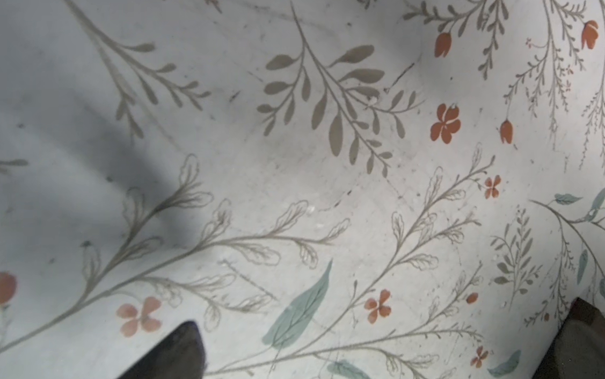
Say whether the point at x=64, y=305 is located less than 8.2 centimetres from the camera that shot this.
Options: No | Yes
No

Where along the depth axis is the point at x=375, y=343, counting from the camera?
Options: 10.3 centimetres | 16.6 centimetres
16.6 centimetres

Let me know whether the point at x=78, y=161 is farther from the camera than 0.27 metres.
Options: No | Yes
No

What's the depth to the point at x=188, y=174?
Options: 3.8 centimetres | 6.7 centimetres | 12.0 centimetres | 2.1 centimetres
12.0 centimetres

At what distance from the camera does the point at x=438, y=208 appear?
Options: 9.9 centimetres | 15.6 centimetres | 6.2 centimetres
15.6 centimetres

